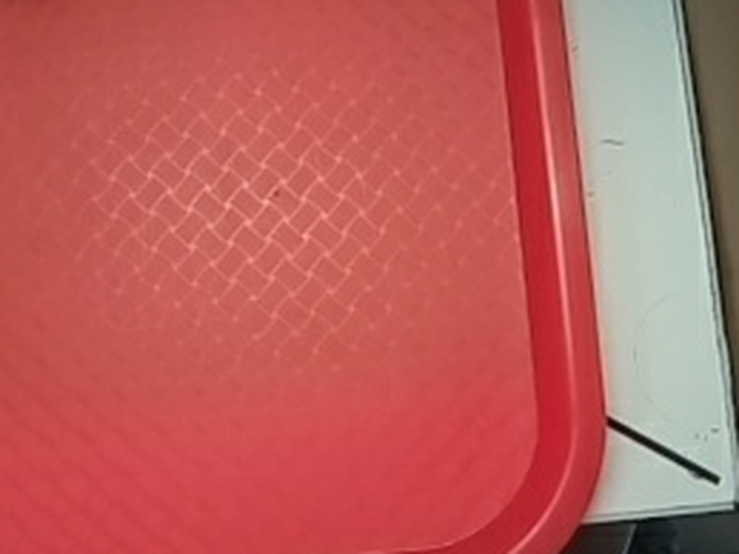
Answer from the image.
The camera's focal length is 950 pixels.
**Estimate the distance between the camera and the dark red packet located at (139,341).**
This photo doesn't show any dark red packet.

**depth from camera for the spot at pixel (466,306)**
The spot at pixel (466,306) sits about 28.8 centimetres away.

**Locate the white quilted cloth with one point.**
No white quilted cloth in view, so I can't say.

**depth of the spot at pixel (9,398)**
It's roughly 28.5 centimetres from the lens.

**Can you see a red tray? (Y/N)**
Y

